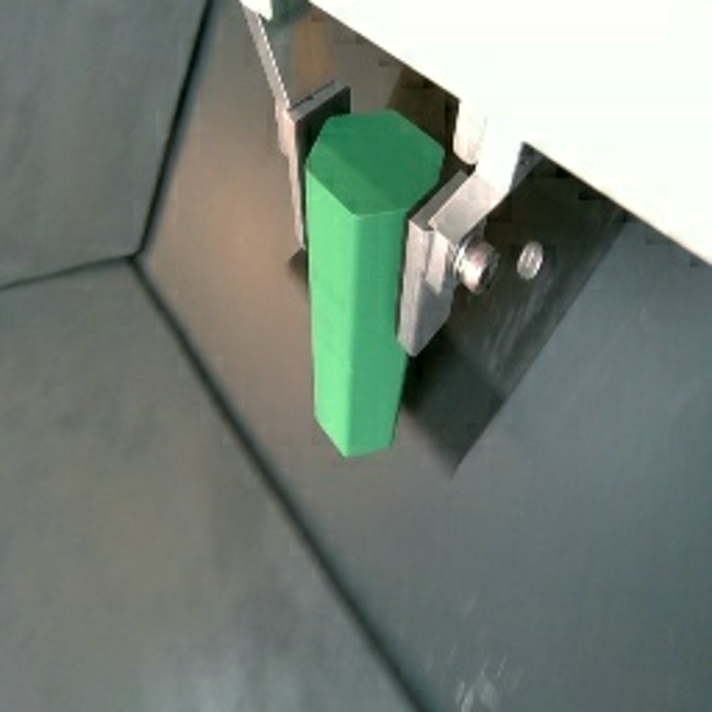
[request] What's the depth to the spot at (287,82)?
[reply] 12.2 centimetres
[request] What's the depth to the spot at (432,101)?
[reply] 21.5 centimetres
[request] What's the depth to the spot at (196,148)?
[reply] 32.0 centimetres
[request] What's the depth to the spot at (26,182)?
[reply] 33.3 centimetres
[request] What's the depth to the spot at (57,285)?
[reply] 37.0 centimetres
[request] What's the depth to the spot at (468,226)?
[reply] 10.1 centimetres
